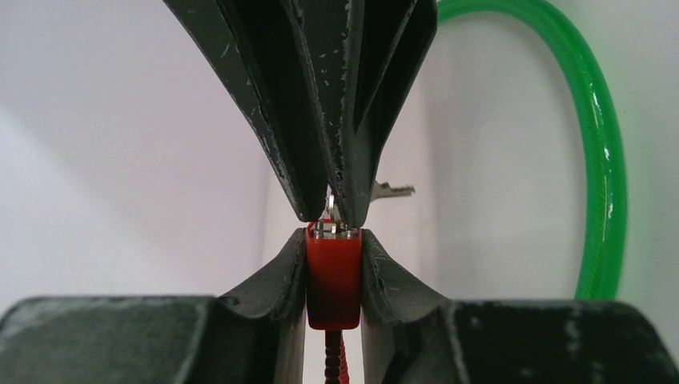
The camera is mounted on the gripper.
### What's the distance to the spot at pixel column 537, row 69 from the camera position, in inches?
6.6

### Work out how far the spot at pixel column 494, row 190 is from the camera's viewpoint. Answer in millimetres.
182

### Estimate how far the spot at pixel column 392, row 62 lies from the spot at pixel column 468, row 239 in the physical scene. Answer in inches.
4.6

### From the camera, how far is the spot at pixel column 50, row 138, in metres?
0.603

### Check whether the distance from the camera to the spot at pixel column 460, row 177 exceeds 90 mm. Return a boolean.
true

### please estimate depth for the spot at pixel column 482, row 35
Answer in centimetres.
20.5

